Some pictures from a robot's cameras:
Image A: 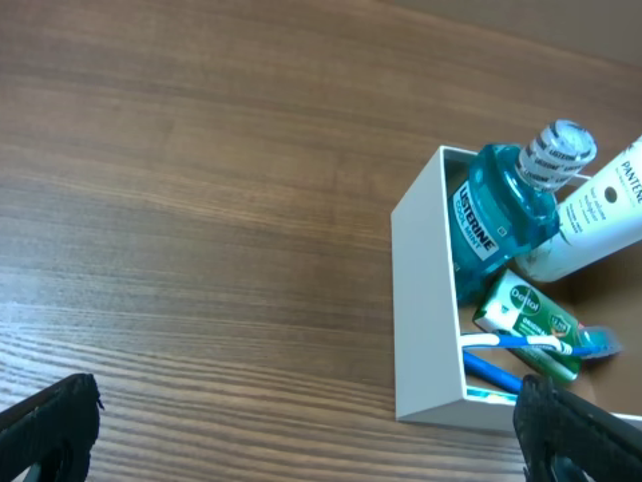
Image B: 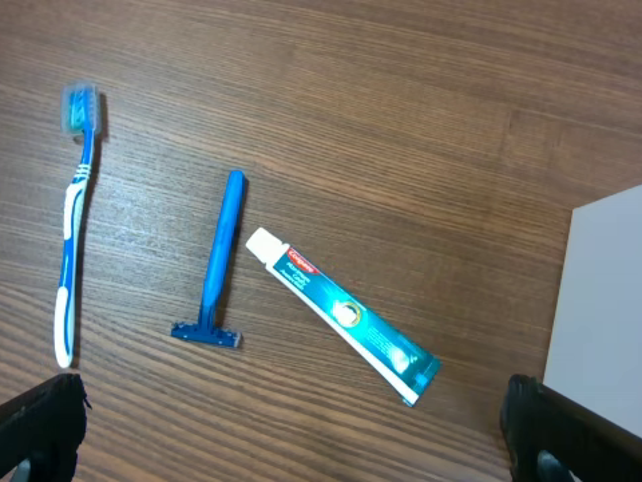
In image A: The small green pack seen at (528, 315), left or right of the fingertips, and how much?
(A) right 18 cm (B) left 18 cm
A
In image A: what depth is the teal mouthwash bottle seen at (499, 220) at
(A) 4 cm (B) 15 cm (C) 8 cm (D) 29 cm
D
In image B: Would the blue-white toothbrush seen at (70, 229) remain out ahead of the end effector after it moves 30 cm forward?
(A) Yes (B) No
B
